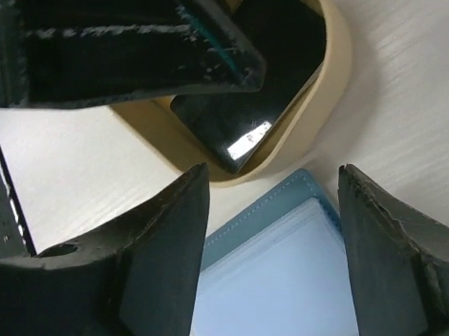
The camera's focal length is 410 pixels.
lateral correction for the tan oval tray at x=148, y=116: left
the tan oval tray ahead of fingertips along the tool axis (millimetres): 51
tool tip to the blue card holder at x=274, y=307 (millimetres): 89
